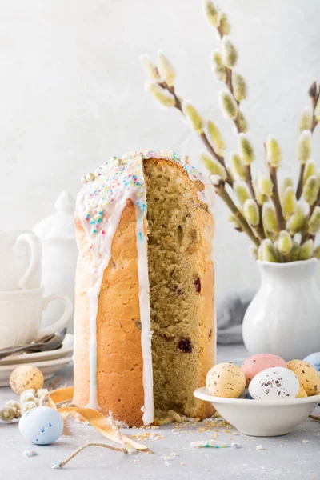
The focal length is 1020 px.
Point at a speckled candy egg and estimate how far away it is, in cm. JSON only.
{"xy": [274, 384], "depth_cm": 63.6}
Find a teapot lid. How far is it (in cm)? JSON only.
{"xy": [58, 220], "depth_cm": 97.6}
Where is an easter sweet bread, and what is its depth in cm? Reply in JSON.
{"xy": [143, 287], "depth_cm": 69.1}
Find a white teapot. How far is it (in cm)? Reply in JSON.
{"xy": [58, 255], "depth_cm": 95.9}
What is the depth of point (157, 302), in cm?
72.6
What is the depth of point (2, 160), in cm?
108.0
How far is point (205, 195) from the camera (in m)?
0.719
